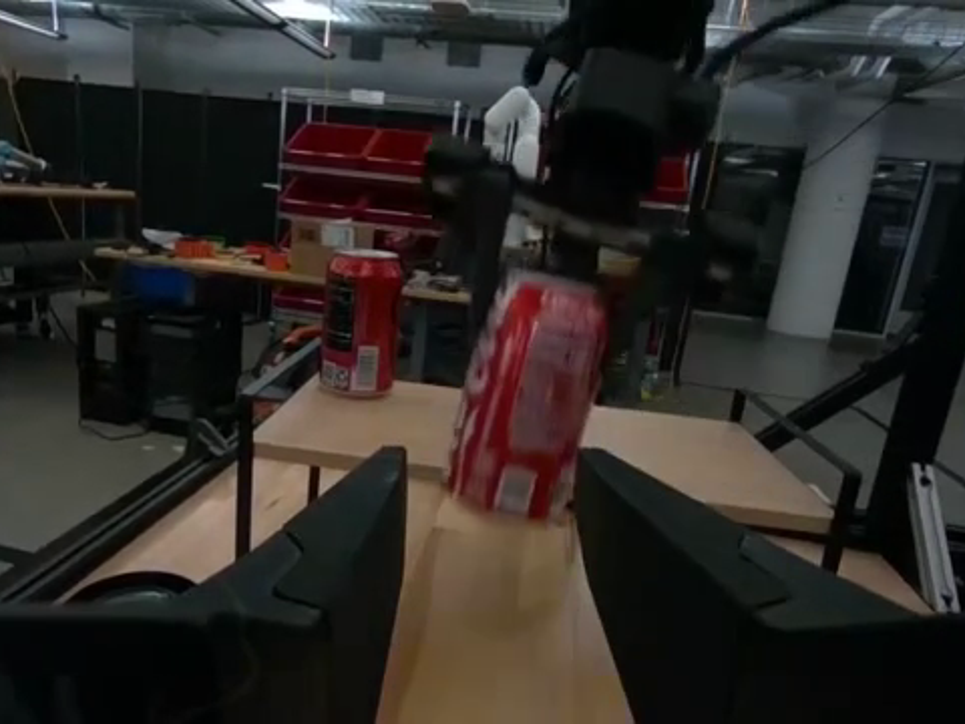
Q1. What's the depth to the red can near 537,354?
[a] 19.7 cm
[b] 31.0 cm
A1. b

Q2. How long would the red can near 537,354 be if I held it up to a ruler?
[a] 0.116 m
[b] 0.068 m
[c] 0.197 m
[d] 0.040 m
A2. a

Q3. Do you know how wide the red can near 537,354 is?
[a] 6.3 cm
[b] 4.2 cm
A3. a

